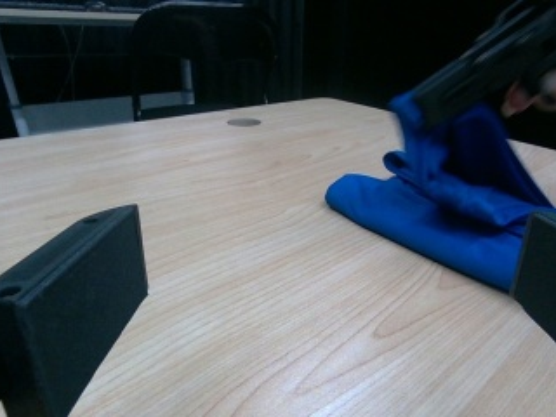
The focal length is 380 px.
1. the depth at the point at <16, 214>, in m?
0.29 meters or so.
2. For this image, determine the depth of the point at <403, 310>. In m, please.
0.20 meters, roughly.
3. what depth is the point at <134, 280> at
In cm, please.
9 centimeters, roughly.
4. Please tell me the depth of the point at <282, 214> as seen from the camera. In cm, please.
Depth: 29 centimeters.
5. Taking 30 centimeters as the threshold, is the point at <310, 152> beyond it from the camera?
yes
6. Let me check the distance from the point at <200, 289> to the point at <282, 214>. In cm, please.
About 10 centimeters, straight-line.
